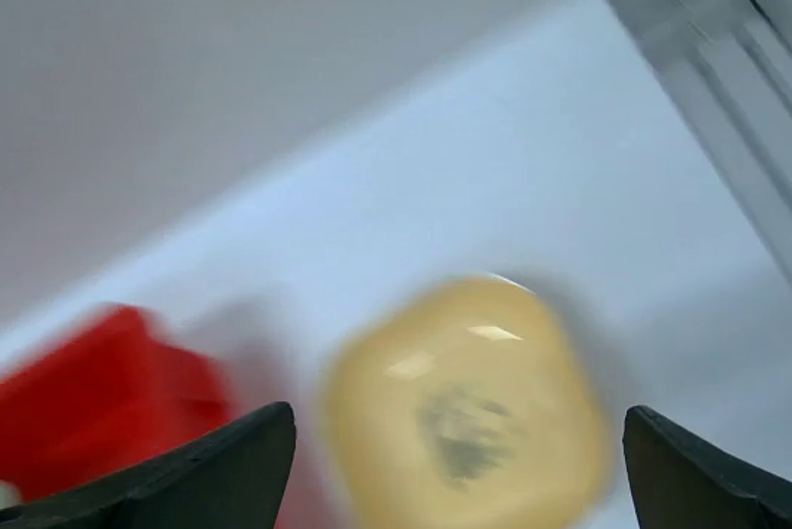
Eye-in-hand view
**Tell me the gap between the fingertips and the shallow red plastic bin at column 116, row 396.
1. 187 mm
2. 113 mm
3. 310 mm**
3. 310 mm

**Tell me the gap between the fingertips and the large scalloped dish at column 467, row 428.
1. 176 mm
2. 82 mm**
1. 176 mm

